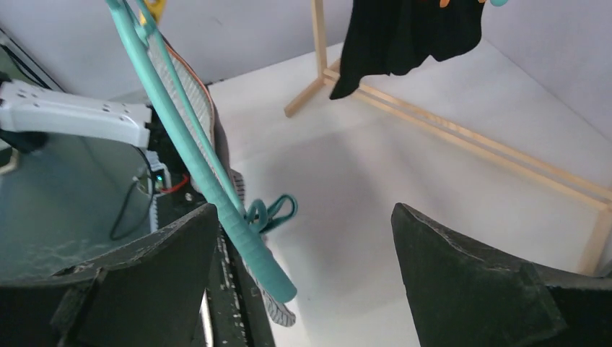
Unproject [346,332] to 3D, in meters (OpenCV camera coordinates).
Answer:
(0.056, 0.234, 0.459)

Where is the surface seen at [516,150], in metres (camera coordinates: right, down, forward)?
(0.387, -0.044, 0.574)

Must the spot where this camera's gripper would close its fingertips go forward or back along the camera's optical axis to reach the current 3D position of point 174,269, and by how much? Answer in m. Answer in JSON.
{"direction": "back", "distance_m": 0.052}

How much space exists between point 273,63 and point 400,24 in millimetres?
587

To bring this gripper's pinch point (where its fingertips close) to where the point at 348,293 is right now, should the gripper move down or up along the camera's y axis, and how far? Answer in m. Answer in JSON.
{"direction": "down", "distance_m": 0.170}

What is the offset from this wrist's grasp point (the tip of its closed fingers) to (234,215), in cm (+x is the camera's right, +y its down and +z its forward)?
(-3.9, 0.6, 2.1)

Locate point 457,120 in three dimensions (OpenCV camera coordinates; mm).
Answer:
(315, -112, 653)

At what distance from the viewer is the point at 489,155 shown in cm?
59.3

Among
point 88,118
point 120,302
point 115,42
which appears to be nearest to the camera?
point 120,302

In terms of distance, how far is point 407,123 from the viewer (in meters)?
0.662

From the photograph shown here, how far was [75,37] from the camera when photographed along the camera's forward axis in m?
0.687

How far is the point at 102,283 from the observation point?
6.4cm

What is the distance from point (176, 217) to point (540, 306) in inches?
24.25

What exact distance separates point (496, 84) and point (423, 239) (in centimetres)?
73.6

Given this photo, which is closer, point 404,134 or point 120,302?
point 120,302

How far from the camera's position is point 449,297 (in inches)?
3.55

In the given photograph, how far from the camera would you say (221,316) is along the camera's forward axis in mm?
488

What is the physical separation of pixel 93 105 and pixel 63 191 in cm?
28.3

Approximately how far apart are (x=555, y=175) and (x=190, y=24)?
0.834 m

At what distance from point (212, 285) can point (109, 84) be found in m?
0.608

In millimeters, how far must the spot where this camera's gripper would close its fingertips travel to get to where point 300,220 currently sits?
422

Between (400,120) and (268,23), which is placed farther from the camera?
(268,23)

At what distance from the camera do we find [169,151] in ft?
1.822

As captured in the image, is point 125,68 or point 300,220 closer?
point 300,220

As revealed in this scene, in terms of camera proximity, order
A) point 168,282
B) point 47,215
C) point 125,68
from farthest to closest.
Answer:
point 125,68 → point 47,215 → point 168,282

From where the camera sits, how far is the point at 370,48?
398 millimetres

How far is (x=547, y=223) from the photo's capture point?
0.511m
